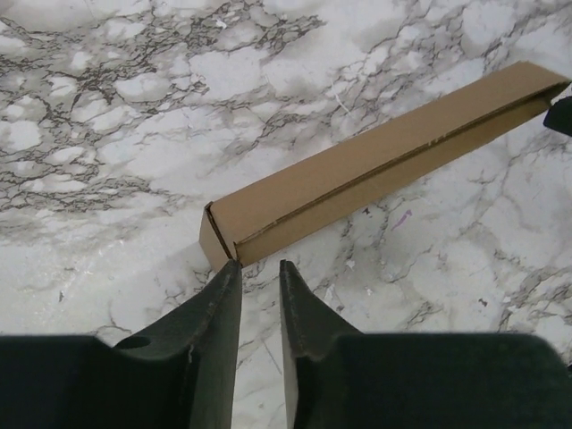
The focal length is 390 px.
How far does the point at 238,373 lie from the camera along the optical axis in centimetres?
28.6

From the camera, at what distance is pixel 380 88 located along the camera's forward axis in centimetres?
34.5

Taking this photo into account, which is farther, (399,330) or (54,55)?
(399,330)

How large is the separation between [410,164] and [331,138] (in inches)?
5.51

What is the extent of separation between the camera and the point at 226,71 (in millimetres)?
311

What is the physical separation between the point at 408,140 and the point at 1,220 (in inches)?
10.47

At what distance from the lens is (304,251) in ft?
1.016

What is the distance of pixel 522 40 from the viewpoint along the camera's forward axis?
15.49 inches

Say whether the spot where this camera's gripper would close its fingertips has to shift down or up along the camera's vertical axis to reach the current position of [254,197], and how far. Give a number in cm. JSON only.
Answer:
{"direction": "up", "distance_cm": 2.8}

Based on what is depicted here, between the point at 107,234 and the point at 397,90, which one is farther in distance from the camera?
the point at 397,90

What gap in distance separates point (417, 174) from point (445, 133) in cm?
2.4

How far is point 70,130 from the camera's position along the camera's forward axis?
0.276 meters

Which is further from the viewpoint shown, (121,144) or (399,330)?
(399,330)

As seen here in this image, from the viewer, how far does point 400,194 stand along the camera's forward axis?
338 millimetres

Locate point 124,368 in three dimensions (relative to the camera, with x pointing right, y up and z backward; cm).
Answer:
(-1.7, -1.6, -3.9)

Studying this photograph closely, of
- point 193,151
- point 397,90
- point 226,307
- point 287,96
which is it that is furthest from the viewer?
point 397,90

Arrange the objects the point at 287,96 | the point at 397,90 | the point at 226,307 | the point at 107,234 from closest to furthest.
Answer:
the point at 226,307 → the point at 107,234 → the point at 287,96 → the point at 397,90

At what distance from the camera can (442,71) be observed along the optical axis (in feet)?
1.195

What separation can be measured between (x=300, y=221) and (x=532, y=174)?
30.8cm

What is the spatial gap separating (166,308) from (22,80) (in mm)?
193

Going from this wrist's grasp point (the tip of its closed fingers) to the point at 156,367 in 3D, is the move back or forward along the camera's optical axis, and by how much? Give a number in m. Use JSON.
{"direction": "back", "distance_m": 0.105}

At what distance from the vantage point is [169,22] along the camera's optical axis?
0.303 m

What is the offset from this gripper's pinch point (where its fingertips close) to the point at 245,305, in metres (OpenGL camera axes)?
(-0.021, -0.048, -0.144)

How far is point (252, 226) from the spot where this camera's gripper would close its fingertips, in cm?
2.2

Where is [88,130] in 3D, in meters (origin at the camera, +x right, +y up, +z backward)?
(-0.144, 0.061, -0.279)

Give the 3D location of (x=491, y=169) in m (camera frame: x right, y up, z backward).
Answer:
(0.192, 0.042, -0.365)

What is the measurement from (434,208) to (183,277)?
0.222 m
